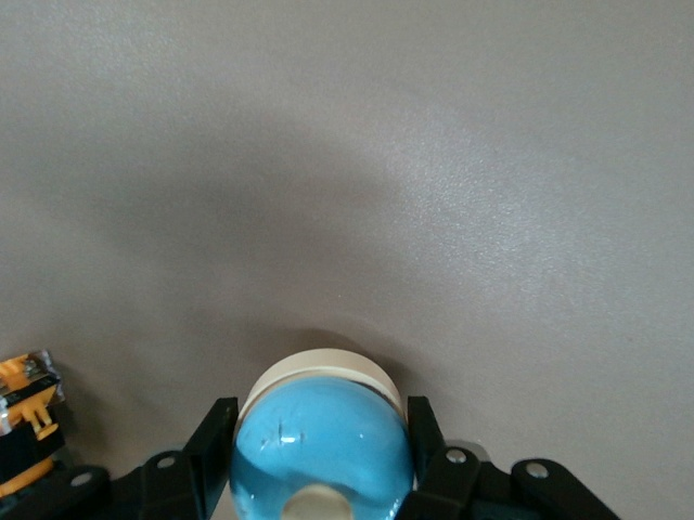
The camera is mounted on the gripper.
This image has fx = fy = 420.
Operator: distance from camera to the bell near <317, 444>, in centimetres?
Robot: 12.0 centimetres.
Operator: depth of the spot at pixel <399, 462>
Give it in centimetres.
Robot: 12.7 centimetres.
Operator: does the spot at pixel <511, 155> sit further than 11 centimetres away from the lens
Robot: Yes.
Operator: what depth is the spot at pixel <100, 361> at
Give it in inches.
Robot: 6.6 inches.
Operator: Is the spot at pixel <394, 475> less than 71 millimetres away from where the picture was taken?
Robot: No.
